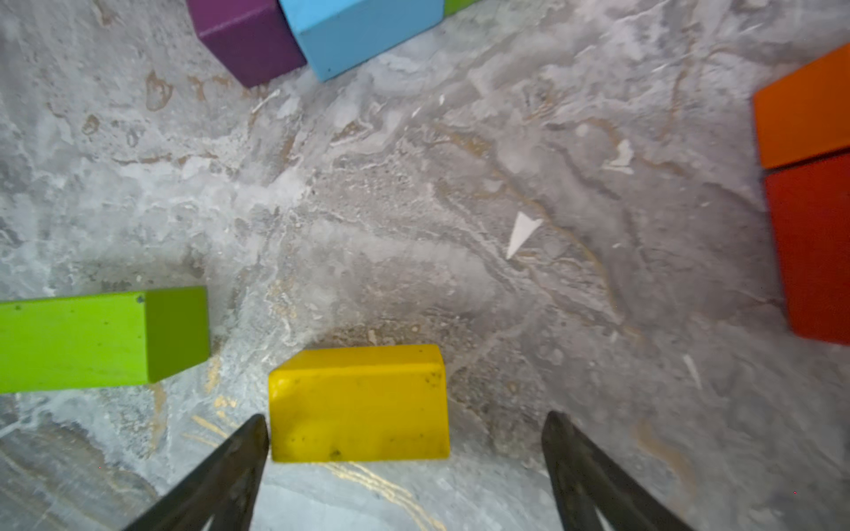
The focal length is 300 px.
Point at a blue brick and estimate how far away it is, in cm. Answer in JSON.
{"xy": [362, 32], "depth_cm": 11.2}
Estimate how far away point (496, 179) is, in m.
0.12
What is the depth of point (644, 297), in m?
0.12
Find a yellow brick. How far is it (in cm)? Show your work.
Position in the image: (357, 402)
Edges: (269, 408), (447, 401)
Apparent span = √((447 − 269)² + (408 − 401)²) = 178 px
Actual span ≈ 5.5 cm
Depth = focal length × actual span / apparent span = 300 × 5.5 / 178 = 9.3 cm
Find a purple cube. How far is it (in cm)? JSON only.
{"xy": [249, 41], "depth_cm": 10.8}
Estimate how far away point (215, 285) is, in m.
0.13
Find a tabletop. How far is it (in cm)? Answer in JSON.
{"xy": [414, 207], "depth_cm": 12.4}
